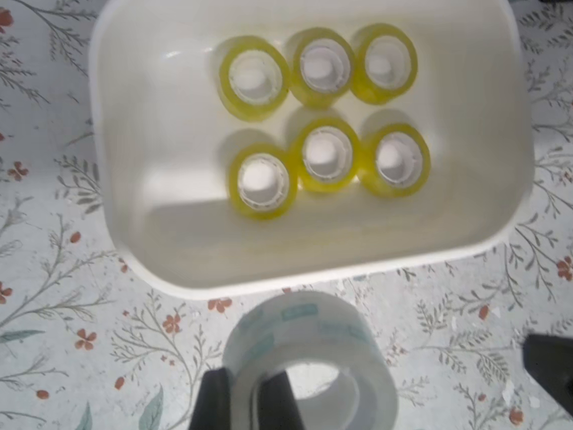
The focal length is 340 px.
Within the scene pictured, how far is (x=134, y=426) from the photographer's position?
0.749 feet

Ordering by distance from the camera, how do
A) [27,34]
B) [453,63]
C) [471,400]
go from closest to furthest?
[27,34]
[453,63]
[471,400]

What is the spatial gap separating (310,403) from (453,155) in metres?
0.220

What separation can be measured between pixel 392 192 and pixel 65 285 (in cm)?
23.4

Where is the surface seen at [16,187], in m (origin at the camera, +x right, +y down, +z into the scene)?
(-0.182, -0.017, 0.205)

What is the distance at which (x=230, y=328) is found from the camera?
0.799ft

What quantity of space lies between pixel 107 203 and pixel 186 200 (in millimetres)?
74

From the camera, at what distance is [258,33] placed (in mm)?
239

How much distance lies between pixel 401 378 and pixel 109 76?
27.9cm

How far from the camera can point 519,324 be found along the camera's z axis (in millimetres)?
300

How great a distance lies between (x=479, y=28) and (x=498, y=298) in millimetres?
188

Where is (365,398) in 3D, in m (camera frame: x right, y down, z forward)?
(0.020, 0.046, 0.098)

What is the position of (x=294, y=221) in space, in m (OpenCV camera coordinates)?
(0.004, 0.004, 0.251)

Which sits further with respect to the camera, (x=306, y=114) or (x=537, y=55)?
(x=537, y=55)

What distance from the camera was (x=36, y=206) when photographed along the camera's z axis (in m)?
0.208

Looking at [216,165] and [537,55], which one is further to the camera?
[537,55]

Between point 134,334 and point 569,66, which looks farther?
point 569,66

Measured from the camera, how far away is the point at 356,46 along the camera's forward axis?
247 mm

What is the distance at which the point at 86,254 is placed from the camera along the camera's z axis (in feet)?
0.713

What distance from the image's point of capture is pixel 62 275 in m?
0.214

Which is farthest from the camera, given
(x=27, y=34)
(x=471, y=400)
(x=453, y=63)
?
(x=471, y=400)

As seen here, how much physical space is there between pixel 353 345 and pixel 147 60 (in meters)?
0.216

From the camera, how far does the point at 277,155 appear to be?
9.10 inches
